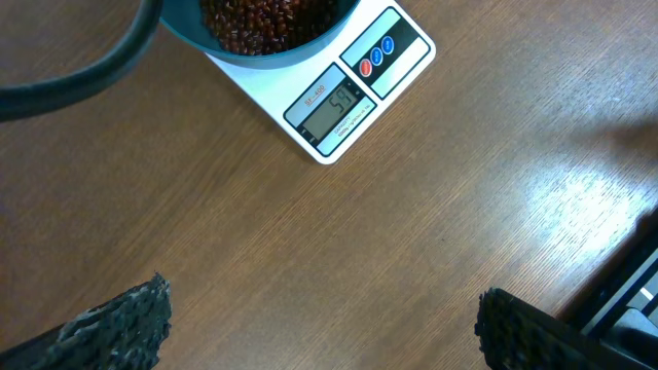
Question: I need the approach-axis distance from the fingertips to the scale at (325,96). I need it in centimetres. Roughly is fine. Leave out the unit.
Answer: 23

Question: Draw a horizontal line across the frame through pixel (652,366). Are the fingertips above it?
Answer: yes

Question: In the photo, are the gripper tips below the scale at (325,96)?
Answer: yes

